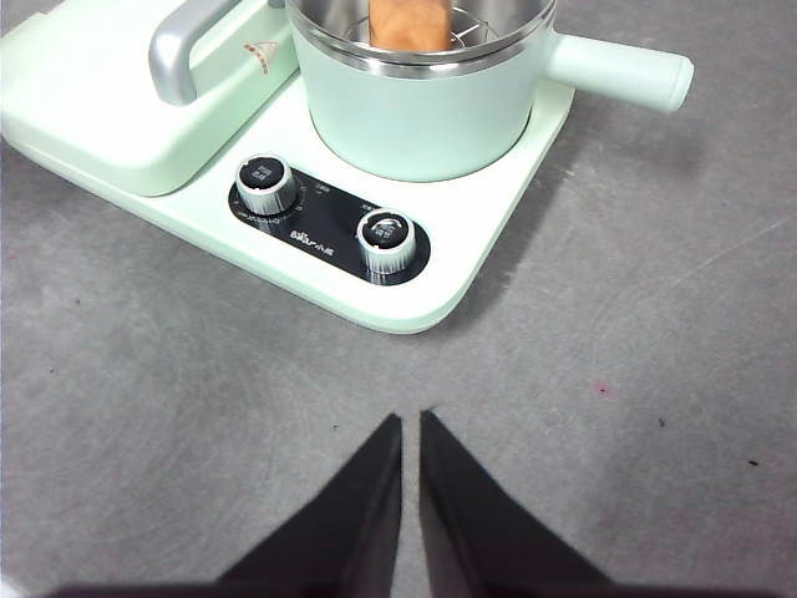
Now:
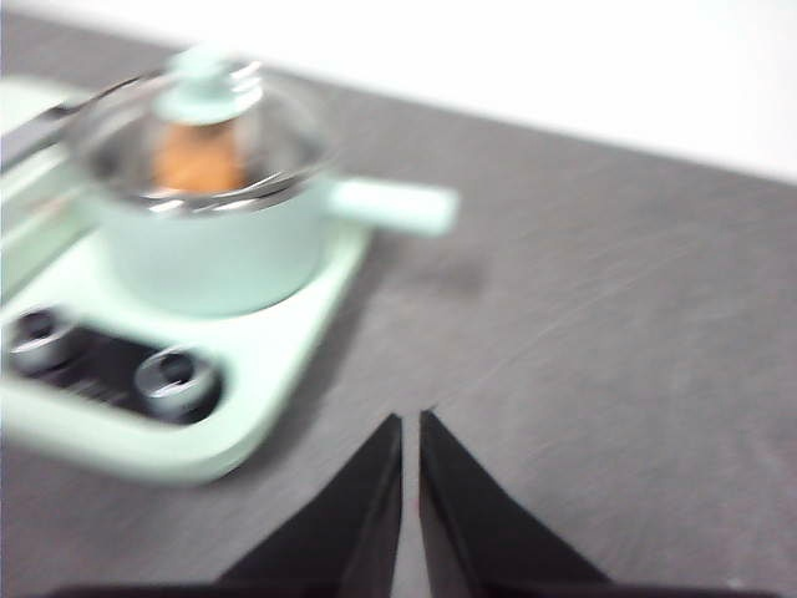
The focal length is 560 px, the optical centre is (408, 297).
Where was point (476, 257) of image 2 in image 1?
[696, 130]
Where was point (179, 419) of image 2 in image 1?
[385, 279]
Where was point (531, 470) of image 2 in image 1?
[728, 378]
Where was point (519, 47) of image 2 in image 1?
out of view
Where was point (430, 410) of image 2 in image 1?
[621, 299]
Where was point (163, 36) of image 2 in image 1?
out of view
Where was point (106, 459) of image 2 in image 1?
[317, 305]
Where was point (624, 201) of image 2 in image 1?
out of view
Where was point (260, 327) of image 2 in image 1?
[458, 195]
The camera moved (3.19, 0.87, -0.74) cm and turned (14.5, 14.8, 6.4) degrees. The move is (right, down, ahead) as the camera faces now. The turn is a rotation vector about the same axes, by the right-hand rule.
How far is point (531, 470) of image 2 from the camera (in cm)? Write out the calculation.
In image 1: (728, 378)
Lens distortion: small
With the camera's turn undone = (728, 378) rotated by (-14.5, -14.8, -6.4) degrees = (584, 487)
Shift in x = 584 − 531 = 53 px
Pixels from centre = 584 − 408 = 176 px
Depth = (focal length × move right − pixels from centre × move ahead) / shift = (560 × 3.19 − 176 × (-0.74)) / 53 = (1786.4 − (-130.24)) / 53 = 1916.64 / 53 = 36.2 cm
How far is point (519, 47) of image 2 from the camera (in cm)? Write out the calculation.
In image 1: out of view, so can't triangulate
Depth by eye ≈ 68.7 cm
